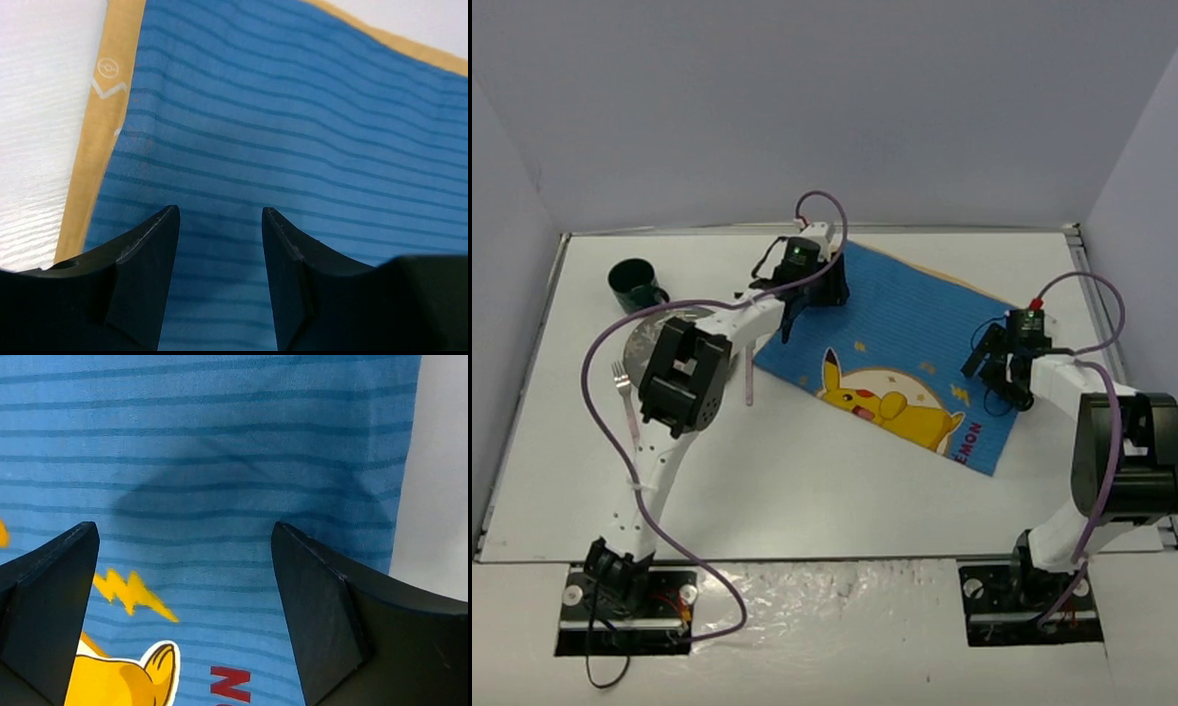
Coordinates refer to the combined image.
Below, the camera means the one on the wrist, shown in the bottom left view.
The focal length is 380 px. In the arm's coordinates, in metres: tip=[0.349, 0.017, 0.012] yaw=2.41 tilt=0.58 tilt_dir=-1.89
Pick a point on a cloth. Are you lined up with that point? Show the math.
Cloth: at (167, 375)
Spot straight below the gripper: (189, 520)
Offset right in the image ≈ -0.007 m
Offset up in the image ≈ 0.059 m
Image right, in the arm's axes = (cos(yaw), sin(yaw)) = (cos(2.41), sin(2.41)) = (-0.744, 0.668)
Image up, in the arm's axes = (-sin(yaw), cos(yaw)) = (-0.668, -0.744)
Move = offset right * image right + offset up * image up = -0.007 * (-0.744, 0.668) + 0.059 * (-0.668, -0.744) = (-0.034, -0.049) m
Target = tip + move = (0.349, 0.017) + (-0.034, -0.049) = (0.315, -0.032) m
Distance to move = sqrt((-0.034)^2 + (-0.049)^2) = 0.060 m
Lined up (within 0.02 m)? 0.060 >= 0.02, so no
